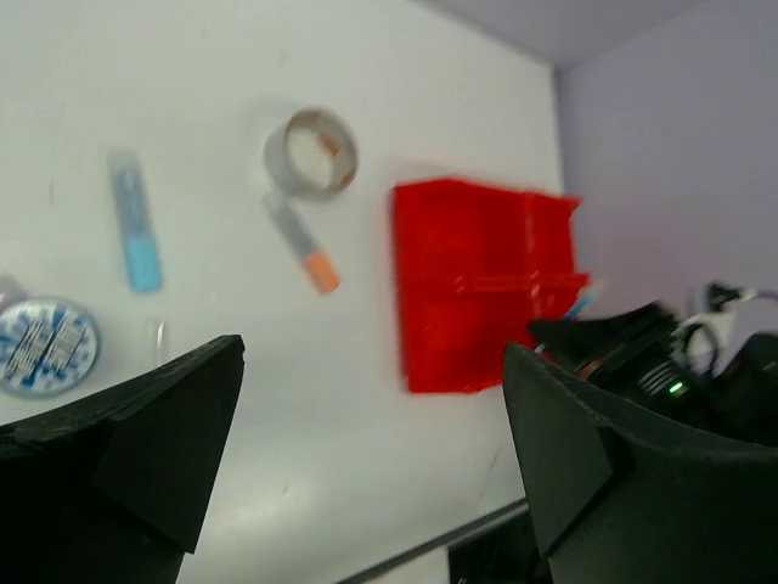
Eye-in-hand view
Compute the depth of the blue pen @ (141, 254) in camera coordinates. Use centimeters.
38 centimeters.
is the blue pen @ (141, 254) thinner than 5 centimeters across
Yes.
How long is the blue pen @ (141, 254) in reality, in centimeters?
12 centimeters.
